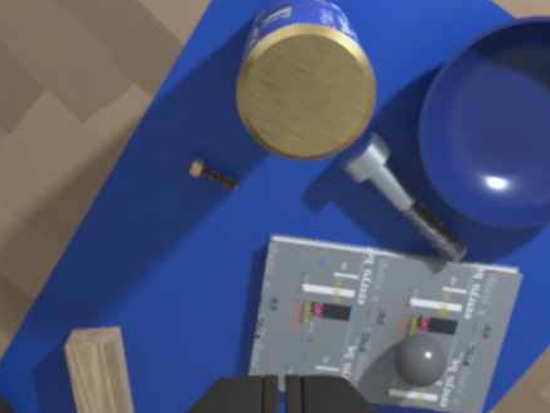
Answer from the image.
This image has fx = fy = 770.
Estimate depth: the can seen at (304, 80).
I'd estimate 35.9 centimeters.
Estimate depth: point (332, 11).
I'd estimate 41.4 centimeters.
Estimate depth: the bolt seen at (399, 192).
I'd estimate 48.5 centimeters.
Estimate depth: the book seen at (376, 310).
I'd estimate 53.1 centimeters.
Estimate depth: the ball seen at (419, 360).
I'd estimate 50.7 centimeters.
